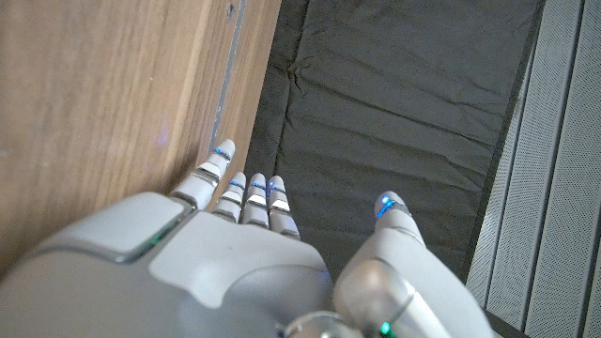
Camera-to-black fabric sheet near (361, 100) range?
around 25.2 inches

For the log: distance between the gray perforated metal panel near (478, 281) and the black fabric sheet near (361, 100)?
around 60.4 inches

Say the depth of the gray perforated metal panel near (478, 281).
around 54.8 inches

